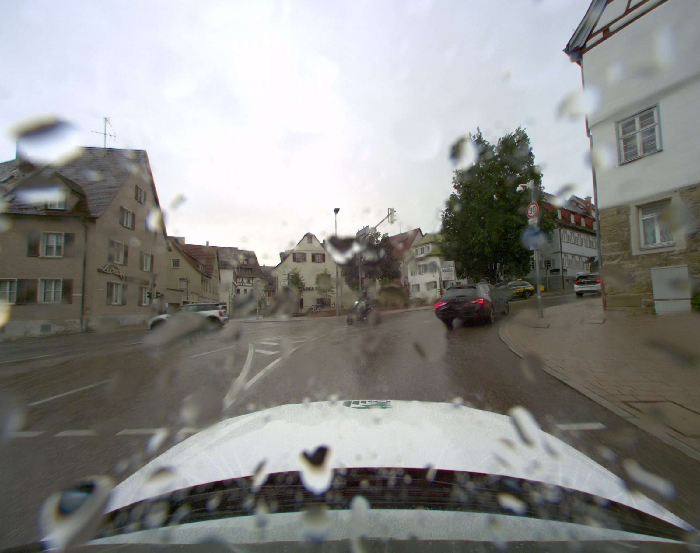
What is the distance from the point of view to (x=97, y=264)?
22.0 meters

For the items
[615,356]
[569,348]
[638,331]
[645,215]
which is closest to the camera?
[615,356]

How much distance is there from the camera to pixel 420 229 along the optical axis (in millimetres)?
64764

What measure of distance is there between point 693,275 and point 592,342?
5821 millimetres

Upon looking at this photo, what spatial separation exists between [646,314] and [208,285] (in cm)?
4979

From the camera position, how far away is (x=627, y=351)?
17.4ft

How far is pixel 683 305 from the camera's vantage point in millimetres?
8139

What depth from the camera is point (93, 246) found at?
21.7 metres

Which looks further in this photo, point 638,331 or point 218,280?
point 218,280

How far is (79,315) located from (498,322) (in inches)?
1034

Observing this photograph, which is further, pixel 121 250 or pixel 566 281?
pixel 566 281

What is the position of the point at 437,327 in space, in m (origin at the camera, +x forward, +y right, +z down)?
(10.11, 3.09, 1.75)

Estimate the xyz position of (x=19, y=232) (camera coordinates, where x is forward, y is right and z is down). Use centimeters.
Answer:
(2117, -2228, -289)

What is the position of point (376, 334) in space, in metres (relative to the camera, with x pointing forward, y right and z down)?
(9.85, 0.91, 1.92)

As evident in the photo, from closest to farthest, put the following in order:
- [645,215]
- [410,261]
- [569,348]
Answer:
[569,348] → [645,215] → [410,261]

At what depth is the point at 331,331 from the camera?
37.0ft

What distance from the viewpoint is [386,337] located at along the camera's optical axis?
888 centimetres

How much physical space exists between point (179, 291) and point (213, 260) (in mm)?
16565

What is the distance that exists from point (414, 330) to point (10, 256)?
2744 cm

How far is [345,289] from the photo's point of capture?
41.1 metres

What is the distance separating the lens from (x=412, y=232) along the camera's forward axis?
65.4 metres

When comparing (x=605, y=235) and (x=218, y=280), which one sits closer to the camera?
(x=605, y=235)

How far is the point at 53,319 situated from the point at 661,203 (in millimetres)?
32857
